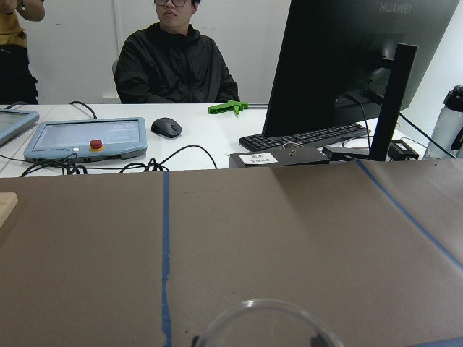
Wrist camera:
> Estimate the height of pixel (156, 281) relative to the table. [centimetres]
Approximately 0.0 cm.
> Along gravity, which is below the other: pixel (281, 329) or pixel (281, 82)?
Pixel (281, 329).
